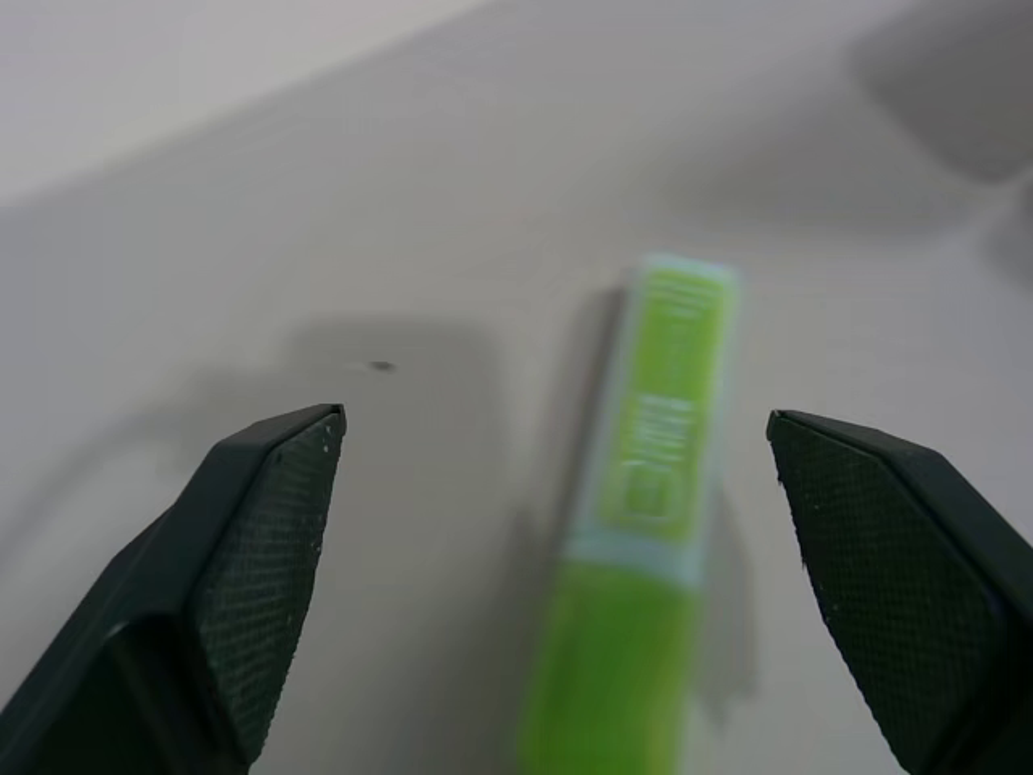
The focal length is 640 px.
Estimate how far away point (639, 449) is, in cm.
12.1
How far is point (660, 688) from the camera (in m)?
0.10
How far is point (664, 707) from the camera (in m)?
0.10
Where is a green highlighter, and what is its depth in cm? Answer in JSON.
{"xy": [610, 682], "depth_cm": 9.8}
